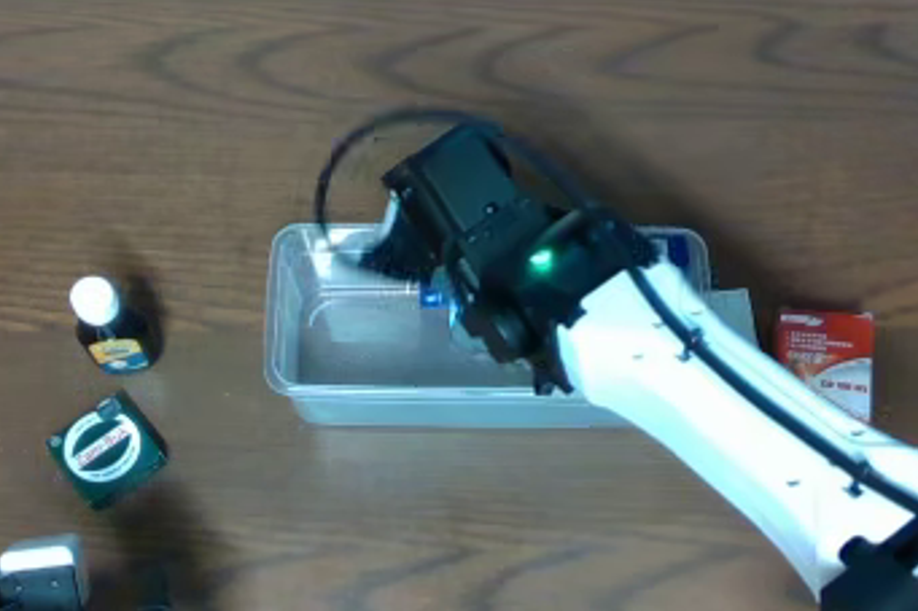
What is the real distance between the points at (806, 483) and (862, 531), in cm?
3.0
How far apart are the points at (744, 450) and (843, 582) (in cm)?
7.3
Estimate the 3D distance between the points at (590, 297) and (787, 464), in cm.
12.6
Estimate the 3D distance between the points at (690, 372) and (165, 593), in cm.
37.3
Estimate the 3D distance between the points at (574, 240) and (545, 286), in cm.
3.1
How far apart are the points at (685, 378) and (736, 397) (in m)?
0.025
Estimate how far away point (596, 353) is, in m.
0.559
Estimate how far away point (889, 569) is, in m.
0.450
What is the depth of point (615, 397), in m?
0.575
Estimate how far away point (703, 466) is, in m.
0.543
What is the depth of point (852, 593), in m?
0.447
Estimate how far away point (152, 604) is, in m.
0.737
